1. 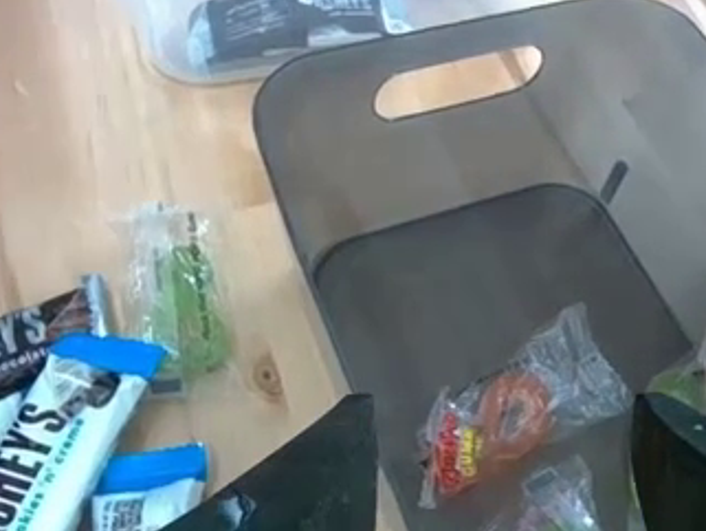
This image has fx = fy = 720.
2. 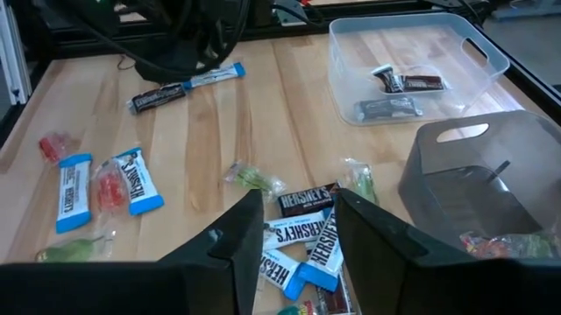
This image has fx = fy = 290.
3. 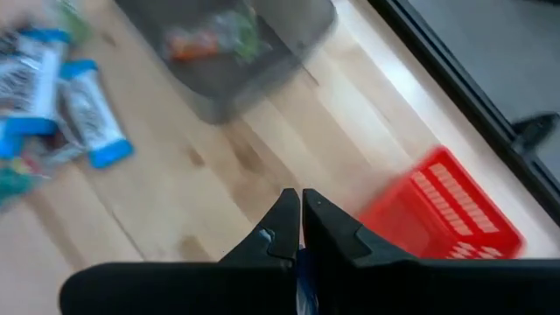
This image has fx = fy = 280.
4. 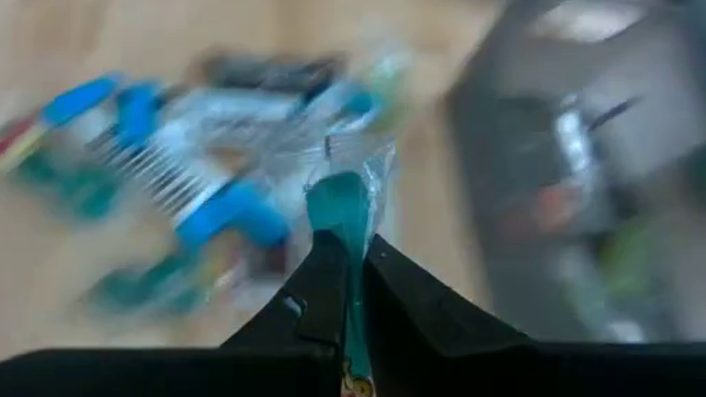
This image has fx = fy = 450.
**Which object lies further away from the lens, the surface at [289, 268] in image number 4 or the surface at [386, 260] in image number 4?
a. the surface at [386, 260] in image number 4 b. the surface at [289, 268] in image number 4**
b

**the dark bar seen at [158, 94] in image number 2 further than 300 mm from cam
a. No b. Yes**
b

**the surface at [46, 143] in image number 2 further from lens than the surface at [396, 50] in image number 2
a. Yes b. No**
b

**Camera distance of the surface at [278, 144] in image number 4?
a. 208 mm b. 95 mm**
a

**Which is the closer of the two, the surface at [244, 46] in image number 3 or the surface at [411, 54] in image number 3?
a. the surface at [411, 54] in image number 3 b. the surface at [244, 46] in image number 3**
b

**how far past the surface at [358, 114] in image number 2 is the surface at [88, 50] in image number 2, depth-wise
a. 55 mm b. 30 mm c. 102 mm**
c

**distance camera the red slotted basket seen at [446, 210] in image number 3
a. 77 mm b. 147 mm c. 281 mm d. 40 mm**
c

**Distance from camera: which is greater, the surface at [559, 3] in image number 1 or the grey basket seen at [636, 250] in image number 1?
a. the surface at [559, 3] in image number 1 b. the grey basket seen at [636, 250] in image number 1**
b

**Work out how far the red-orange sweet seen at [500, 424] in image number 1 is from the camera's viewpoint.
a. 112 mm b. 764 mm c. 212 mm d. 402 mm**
c

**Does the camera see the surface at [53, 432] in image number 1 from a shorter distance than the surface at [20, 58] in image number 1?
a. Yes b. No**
a

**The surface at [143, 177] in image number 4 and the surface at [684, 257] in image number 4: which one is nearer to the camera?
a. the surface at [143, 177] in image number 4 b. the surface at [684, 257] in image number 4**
a

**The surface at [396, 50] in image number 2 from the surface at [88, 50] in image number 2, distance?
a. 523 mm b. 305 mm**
a

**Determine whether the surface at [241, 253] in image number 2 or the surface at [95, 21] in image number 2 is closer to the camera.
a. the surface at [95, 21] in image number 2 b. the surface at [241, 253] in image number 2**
b

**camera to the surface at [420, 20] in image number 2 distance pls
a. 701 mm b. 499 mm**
b

